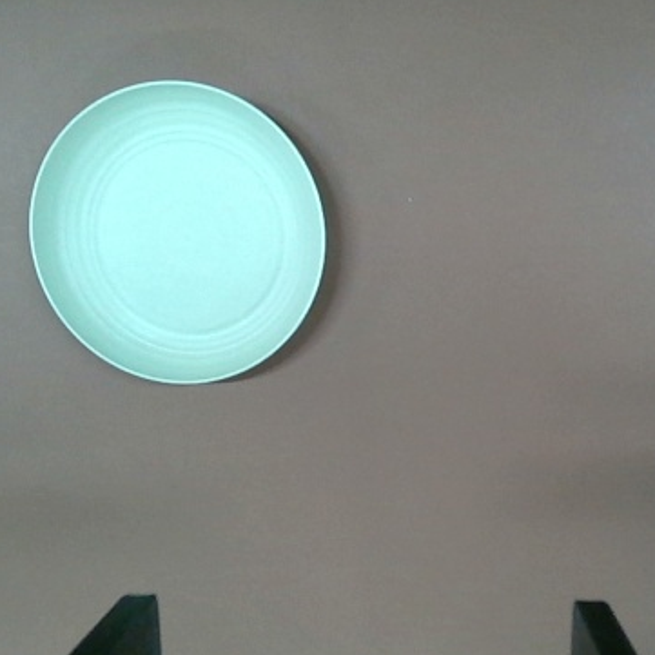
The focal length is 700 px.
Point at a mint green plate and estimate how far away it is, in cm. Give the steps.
Pixel: (178, 225)
Edge pixels: (177, 82), (177, 381)
Size in pixels = 381 - 82 = 299 px
Real size ≈ 22.8 cm
Distance = focal length * real size / size in pixels = 700 * 22.8 / 299 = 53.4 cm
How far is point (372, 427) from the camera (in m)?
0.576
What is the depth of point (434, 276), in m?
0.554
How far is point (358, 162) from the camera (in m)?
0.541
